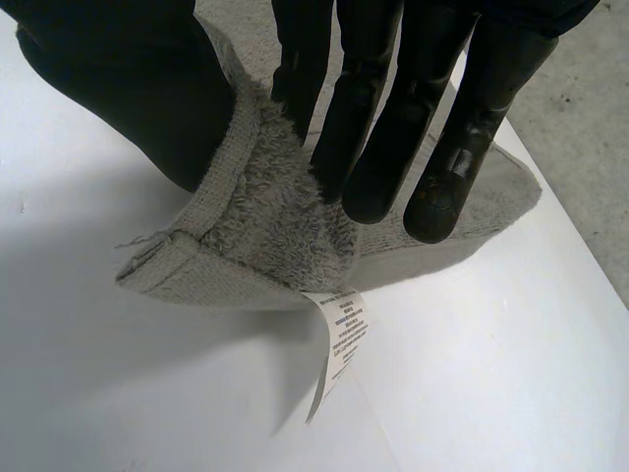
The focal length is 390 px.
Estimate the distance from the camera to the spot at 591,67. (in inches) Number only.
20.6

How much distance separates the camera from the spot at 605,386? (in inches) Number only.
16.3

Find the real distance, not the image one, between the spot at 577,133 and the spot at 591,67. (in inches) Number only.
3.4

